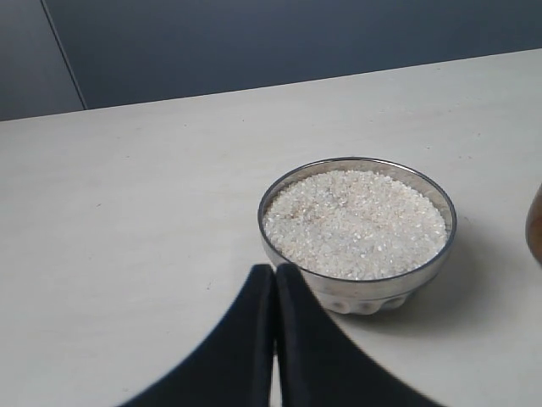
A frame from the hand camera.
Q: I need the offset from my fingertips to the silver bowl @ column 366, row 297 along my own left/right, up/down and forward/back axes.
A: right by 5.7 cm / down by 8.1 cm / forward by 11.3 cm
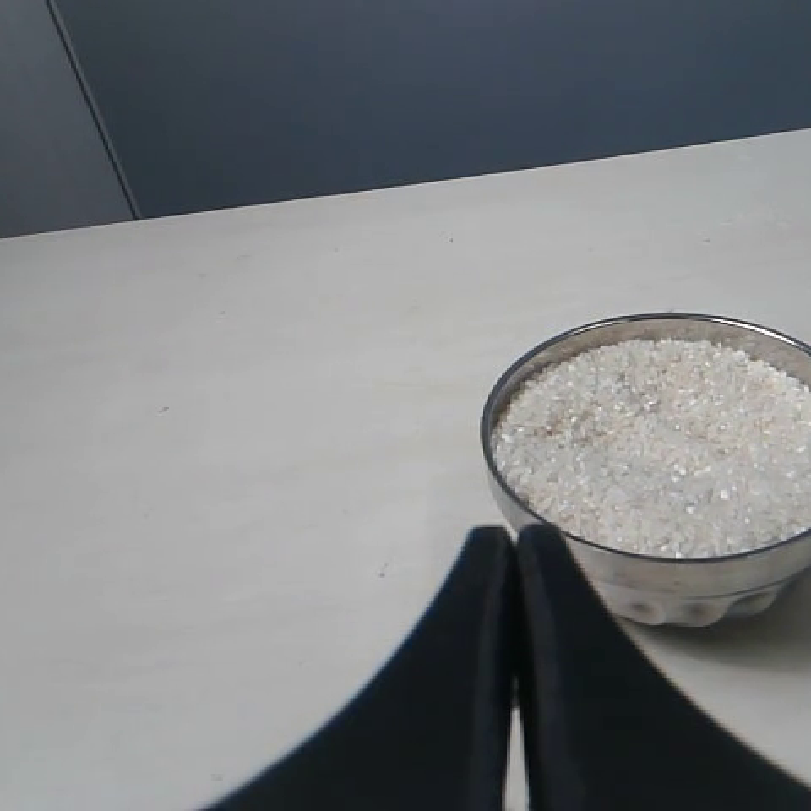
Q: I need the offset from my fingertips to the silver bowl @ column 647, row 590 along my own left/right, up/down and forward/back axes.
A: right by 4.3 cm / down by 8.4 cm / forward by 11.8 cm
